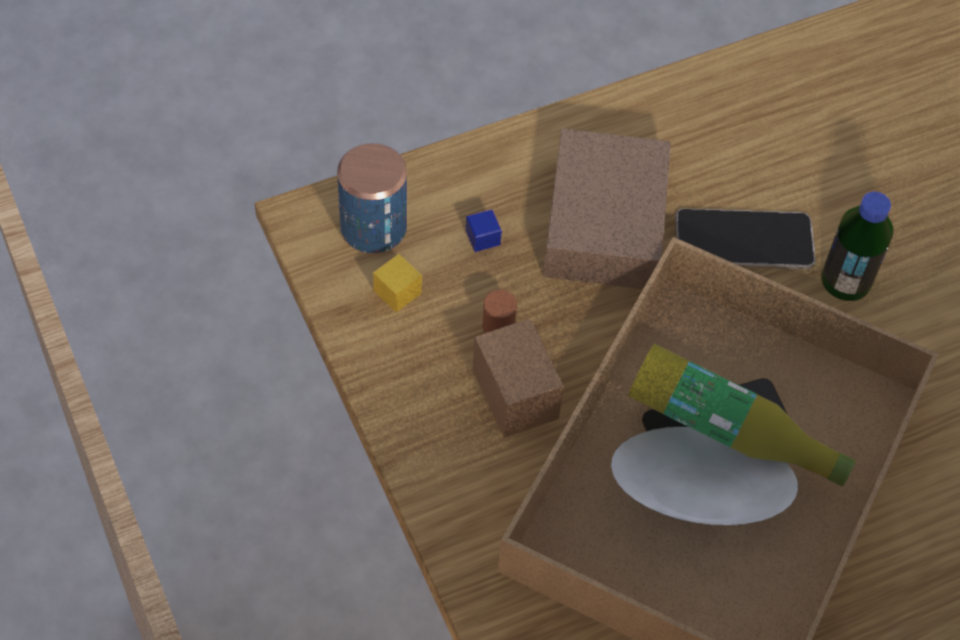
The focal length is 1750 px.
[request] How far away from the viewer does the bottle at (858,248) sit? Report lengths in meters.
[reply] 1.83 m
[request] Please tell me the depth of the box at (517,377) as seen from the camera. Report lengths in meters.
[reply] 1.76 m
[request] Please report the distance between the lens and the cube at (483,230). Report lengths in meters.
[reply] 1.91 m
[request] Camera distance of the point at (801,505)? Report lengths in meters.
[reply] 1.77 m
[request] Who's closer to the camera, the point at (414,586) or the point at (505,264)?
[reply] The point at (505,264)
